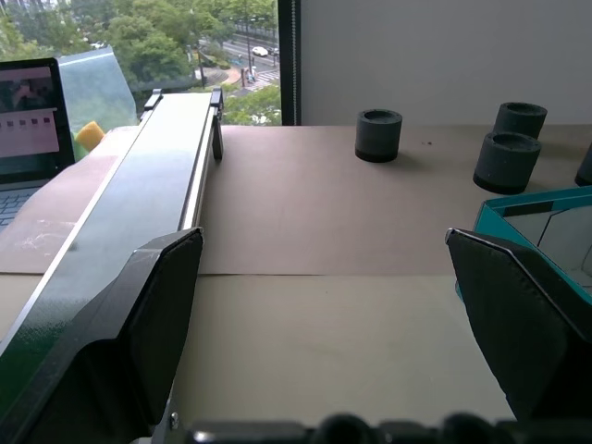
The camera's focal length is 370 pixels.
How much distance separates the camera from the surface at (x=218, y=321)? 274 millimetres
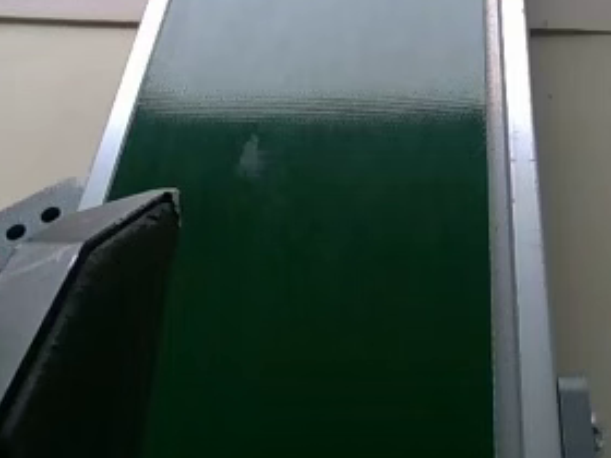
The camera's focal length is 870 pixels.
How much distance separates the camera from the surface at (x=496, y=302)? 146 millimetres
